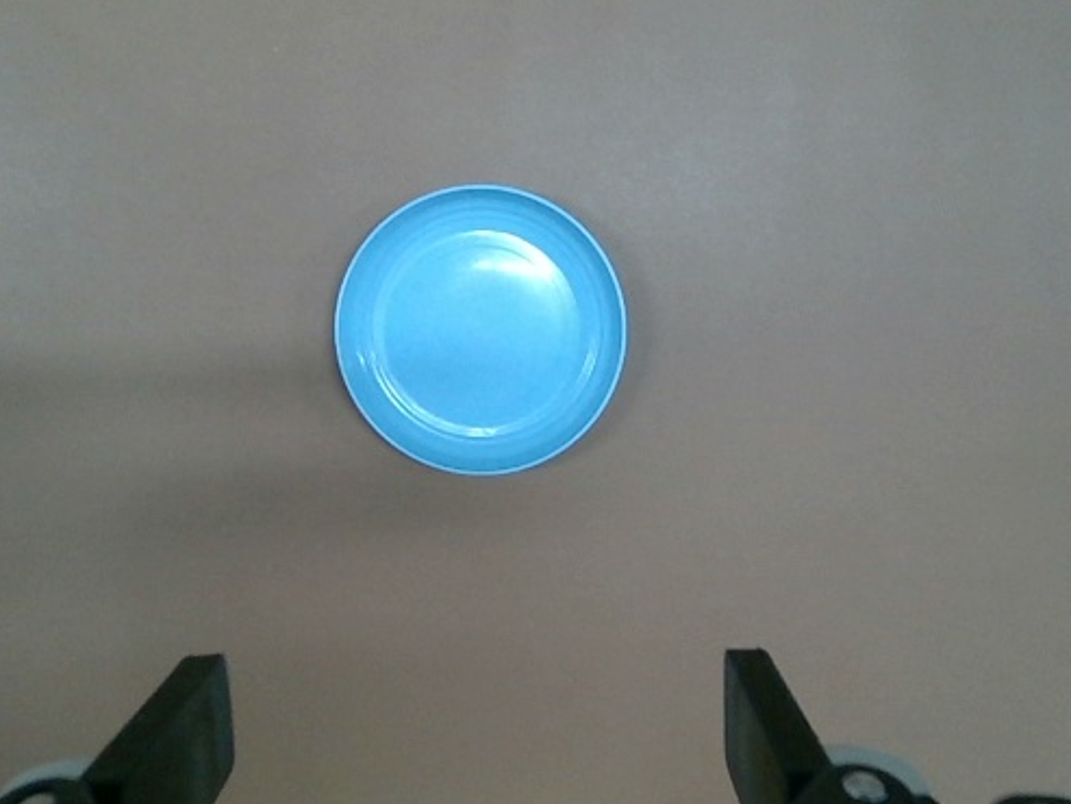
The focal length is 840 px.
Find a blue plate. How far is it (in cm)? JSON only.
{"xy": [479, 300], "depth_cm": 58.4}
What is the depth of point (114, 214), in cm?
57.7
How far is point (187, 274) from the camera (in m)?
0.583
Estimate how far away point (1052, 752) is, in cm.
64.5
